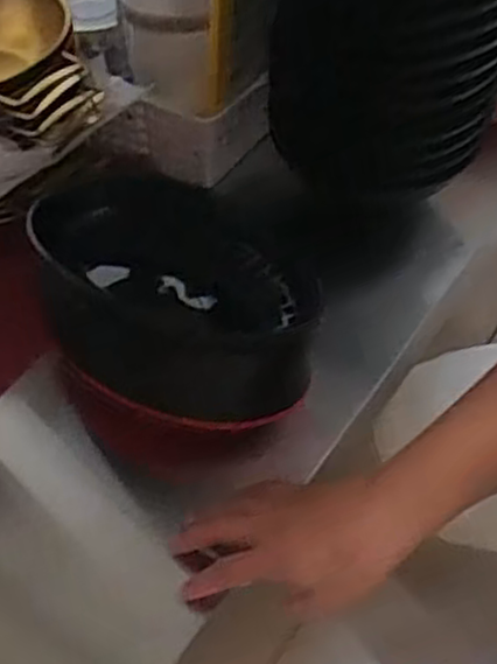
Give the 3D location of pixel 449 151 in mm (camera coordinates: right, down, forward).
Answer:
(157, -141, 707)

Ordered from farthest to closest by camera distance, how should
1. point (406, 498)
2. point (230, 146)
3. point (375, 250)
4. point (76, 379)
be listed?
point (230, 146) > point (375, 250) > point (76, 379) > point (406, 498)

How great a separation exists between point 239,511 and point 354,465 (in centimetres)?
17.6

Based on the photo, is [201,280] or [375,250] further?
[375,250]

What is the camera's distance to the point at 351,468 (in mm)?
702

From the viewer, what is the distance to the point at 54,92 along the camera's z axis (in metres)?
0.650

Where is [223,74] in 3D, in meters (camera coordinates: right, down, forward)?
(-0.023, -0.219, 0.752)

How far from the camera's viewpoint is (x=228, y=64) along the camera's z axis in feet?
2.456

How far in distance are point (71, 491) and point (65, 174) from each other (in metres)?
0.357

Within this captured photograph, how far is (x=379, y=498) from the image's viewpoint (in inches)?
19.90

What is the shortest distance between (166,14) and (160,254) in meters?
0.214

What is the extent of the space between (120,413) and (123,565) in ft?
1.090

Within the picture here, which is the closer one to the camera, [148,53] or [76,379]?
[76,379]

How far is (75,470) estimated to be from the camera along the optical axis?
0.890 meters

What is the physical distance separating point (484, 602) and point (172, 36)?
1.847 ft

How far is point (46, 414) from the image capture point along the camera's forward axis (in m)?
0.701

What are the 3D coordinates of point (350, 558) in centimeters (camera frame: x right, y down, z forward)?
(6.0, 13.5, 51.0)

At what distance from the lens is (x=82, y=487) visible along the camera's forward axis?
898 millimetres

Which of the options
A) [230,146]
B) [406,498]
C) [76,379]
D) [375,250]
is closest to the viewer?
[406,498]

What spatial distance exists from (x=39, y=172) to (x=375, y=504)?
0.375m

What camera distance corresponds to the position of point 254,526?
0.532 m

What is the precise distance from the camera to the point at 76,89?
2.182 feet

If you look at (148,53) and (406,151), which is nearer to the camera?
(406,151)
